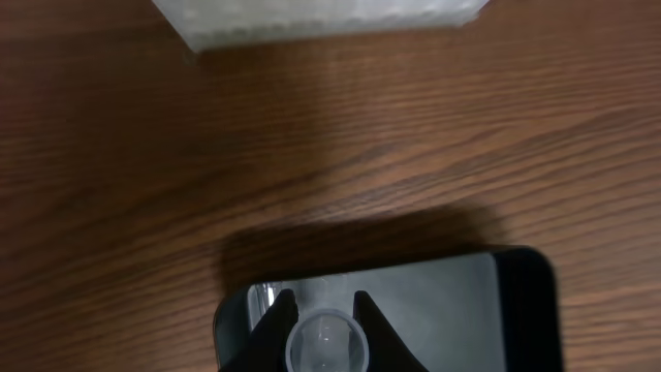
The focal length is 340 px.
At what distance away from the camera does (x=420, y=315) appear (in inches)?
8.53

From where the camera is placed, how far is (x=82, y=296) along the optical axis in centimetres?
20.1

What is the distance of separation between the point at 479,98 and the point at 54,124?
0.270m

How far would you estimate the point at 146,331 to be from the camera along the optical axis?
205 millimetres

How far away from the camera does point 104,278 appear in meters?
0.202

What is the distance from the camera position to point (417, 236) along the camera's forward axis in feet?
0.713

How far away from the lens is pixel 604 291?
23.0cm

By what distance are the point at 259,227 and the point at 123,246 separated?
0.274ft

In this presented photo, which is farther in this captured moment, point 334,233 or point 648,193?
point 648,193

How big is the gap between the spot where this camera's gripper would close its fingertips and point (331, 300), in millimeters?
117

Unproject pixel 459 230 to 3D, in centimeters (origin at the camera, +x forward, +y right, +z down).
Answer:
(22.1, 9.0, 2.9)

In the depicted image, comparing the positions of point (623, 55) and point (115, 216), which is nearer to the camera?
point (115, 216)

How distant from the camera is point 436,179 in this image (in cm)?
22.0

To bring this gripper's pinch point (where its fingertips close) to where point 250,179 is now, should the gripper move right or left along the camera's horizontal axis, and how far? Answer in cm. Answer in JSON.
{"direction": "left", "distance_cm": 4.6}

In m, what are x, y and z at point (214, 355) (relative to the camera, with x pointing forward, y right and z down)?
(0.208, -0.068, 0.106)

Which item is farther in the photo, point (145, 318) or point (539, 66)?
point (539, 66)

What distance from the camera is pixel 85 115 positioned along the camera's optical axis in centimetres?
20.2

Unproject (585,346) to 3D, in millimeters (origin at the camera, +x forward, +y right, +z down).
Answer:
(228, 180, 110)

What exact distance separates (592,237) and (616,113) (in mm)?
88

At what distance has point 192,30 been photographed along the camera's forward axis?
194 millimetres

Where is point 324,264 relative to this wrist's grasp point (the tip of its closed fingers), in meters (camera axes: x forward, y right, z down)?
(0.115, 0.001, 0.013)

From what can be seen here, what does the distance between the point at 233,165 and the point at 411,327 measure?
154mm

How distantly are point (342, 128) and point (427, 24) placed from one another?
0.090 m

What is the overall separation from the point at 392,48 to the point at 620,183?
7.28 inches

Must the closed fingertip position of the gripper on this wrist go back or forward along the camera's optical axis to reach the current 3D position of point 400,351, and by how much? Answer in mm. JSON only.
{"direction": "back", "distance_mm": 31}
